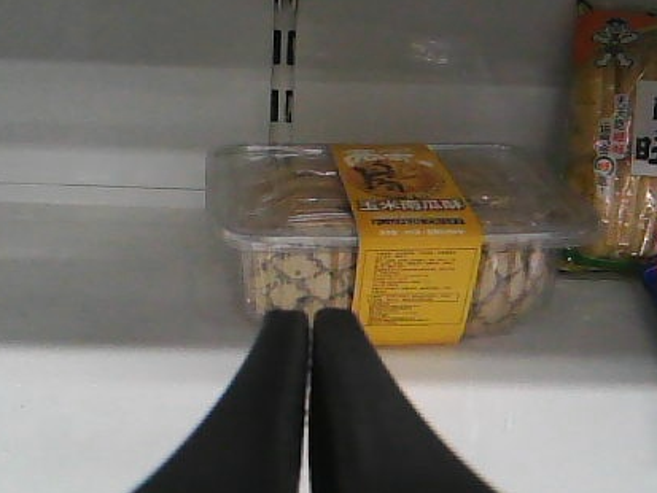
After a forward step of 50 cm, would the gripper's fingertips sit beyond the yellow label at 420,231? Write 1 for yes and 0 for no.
1

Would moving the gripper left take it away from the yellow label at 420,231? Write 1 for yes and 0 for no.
1

